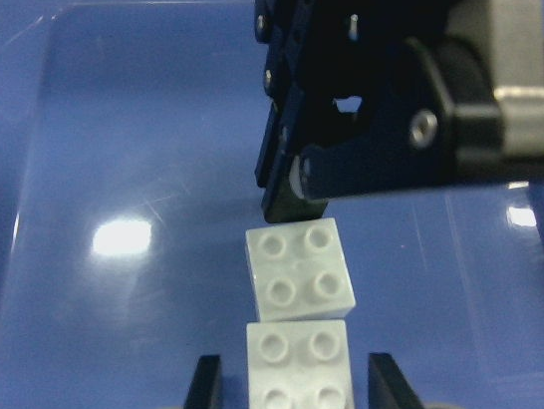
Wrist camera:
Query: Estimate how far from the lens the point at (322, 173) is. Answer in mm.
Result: 100 mm
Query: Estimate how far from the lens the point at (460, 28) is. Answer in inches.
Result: 2.7 in
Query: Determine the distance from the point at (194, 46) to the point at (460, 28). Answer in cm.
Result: 16.8 cm
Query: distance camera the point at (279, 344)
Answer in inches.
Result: 5.7 in
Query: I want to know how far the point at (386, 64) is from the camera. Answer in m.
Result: 0.073 m
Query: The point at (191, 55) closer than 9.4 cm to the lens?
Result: nope
